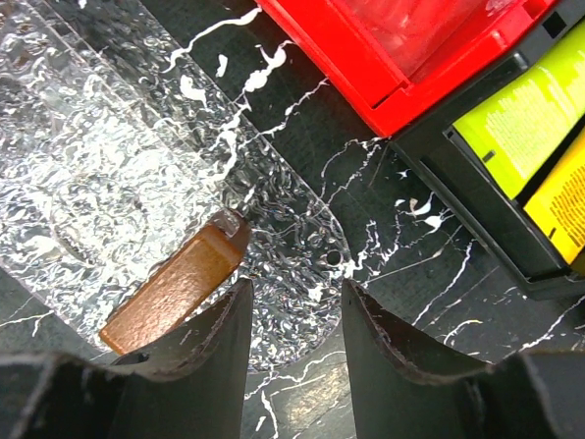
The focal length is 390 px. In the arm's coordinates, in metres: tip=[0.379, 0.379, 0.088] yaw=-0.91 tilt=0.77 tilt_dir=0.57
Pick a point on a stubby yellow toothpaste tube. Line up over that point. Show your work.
Stubby yellow toothpaste tube: at (572, 200)
Going straight down, the gripper lands at: (290, 260)
Error right in the picture ≈ 0.137 m
Error up in the picture ≈ 0.033 m
Picture right, in the arm's axes = (cos(yaw), sin(yaw)) = (cos(-0.91), sin(-0.91)) = (0.614, -0.790)
Picture up, in the arm's axes = (-sin(yaw), cos(yaw)) = (0.790, 0.614)
Move = error right × picture right + error up × picture up = 0.137 × (0.614, -0.790) + 0.033 × (0.790, 0.614) = (0.110, -0.088) m
Target = tip + move = (0.379, 0.379) + (0.110, -0.088) = (0.489, 0.291) m
Distance to move = √(0.110² + (-0.088)²) = 0.141 m
Lined up before moving (within 0.02 m)? 0.141 ≥ 0.02, so no
